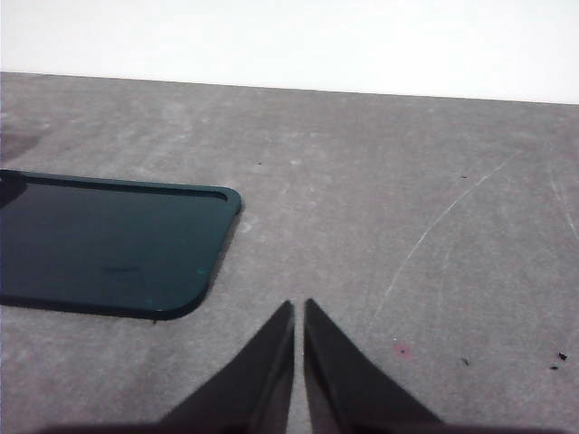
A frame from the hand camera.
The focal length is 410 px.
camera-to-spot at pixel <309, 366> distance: 10 cm
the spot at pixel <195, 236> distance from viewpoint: 34 cm
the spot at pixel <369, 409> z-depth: 7 cm
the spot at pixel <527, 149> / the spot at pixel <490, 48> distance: 20 cm
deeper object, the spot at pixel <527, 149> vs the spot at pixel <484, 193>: the spot at pixel <527, 149>
